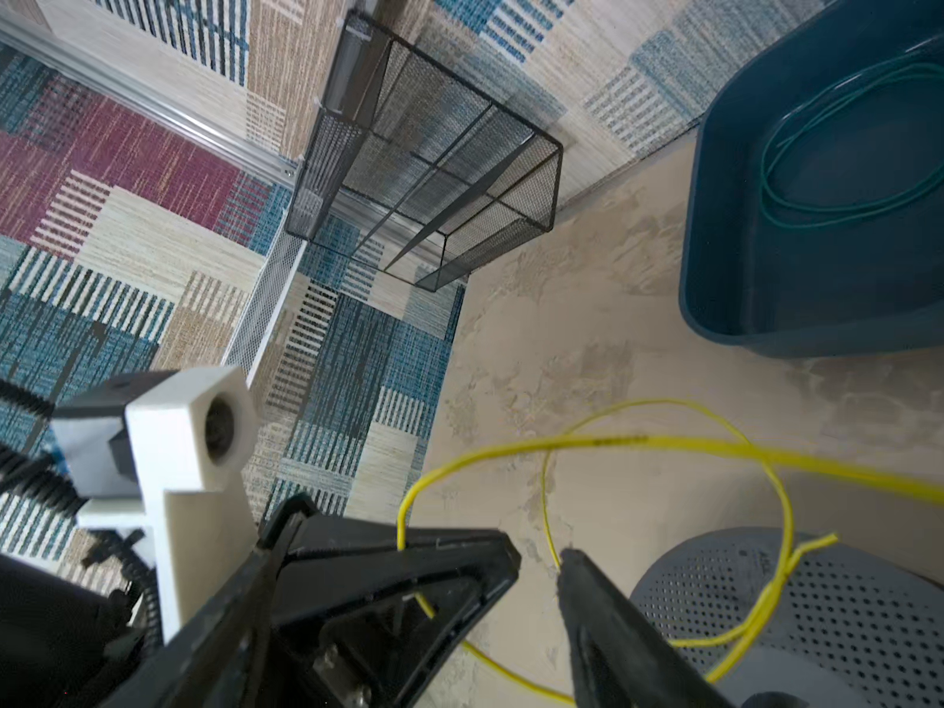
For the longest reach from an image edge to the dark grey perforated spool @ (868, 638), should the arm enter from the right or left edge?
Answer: left
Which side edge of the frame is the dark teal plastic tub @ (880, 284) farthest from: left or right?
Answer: left
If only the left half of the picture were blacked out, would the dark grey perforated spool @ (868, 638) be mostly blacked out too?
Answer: no
